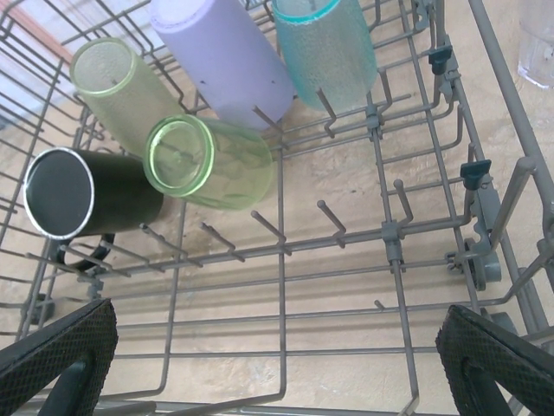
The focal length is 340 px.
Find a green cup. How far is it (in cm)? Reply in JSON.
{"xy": [209, 162], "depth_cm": 24.6}
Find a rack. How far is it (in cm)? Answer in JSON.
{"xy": [409, 112], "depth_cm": 30.1}
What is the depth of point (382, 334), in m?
0.258
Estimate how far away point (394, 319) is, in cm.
25.9
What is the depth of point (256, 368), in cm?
28.8
